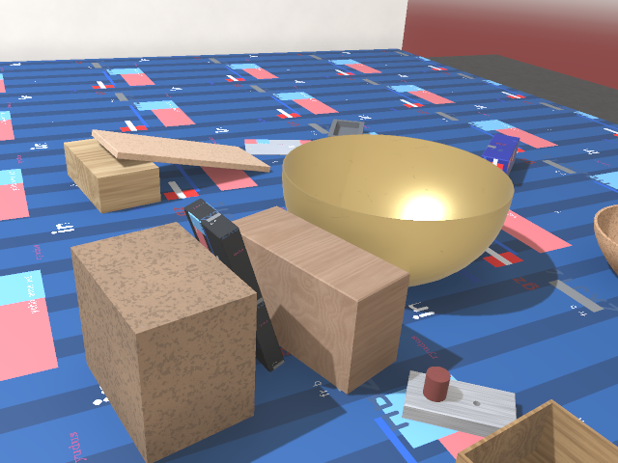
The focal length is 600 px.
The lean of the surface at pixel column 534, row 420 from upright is 1 deg.
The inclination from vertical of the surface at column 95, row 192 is 0 deg.
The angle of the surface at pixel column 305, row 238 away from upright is 90 deg.
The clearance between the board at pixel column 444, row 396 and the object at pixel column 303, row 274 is 17 mm.
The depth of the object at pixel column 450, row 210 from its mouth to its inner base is 73 mm.
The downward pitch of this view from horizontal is 27 deg.
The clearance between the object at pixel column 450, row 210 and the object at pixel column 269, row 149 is 168 mm.
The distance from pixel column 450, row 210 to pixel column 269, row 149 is 271 mm.
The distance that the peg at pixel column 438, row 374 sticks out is 15 mm.
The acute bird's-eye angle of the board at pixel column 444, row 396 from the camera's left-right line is 15 deg.
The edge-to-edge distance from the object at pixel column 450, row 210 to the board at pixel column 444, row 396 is 80 mm.
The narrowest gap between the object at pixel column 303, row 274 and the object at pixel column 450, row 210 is 13 mm.
